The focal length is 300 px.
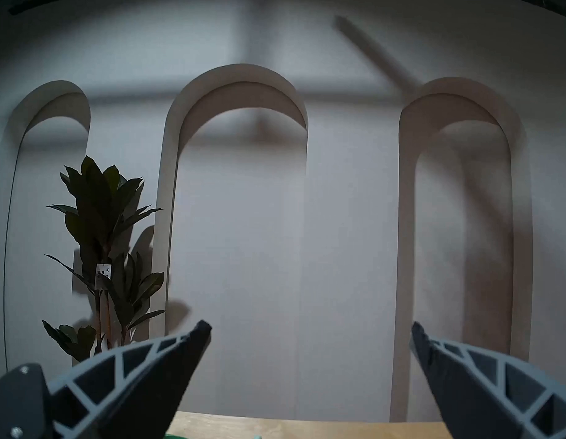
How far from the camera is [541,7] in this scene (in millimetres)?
1702

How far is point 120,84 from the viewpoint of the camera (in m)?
1.78

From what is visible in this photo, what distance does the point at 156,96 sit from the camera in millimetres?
1744

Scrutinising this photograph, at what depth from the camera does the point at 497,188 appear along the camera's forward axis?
1.70m

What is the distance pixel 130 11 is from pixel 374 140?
181.5 centimetres

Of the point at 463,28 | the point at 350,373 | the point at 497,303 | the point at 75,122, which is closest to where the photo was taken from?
the point at 350,373

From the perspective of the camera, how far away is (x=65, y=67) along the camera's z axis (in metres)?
1.85

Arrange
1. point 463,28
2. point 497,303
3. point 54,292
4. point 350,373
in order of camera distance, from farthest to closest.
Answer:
point 54,292 → point 463,28 → point 497,303 → point 350,373

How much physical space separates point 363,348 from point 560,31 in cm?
260.4

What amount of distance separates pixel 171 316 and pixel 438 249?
163.4cm

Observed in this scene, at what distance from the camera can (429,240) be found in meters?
1.68

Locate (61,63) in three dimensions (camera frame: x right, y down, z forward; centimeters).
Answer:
(-149.7, -107.0, 186.3)

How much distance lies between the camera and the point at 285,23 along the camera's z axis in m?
1.77

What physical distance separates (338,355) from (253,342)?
1.661ft

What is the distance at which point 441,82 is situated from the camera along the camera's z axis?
1680 mm

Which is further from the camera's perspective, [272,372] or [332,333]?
[272,372]

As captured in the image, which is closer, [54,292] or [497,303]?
[497,303]

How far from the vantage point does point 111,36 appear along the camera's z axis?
185.6 cm

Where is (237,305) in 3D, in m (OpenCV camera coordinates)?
(-0.270, 0.493, 1.713)

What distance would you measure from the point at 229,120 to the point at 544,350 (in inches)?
90.07

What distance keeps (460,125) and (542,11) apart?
1215mm

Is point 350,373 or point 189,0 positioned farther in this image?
point 189,0

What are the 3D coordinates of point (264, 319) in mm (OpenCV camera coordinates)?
(-114, 570, 1685)
